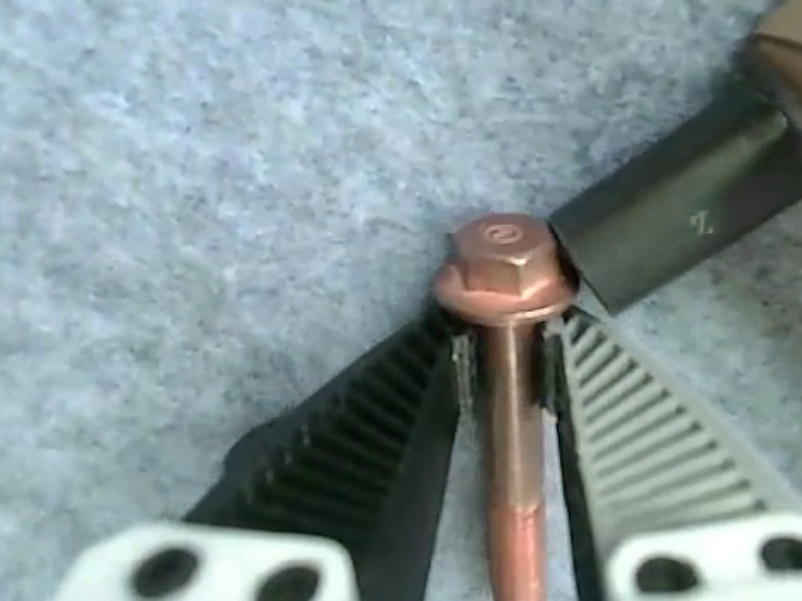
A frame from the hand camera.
the loose sleeve at pixel column 683, row 208 actual length - 0.035 m.
the loose sleeve at pixel column 683, row 208 breadth - 0.017 m.
the loose sleeve at pixel column 683, row 208 depth from viewpoint - 0.105 m.
the bolt at pixel column 513, row 480 z-depth - 0.118 m.
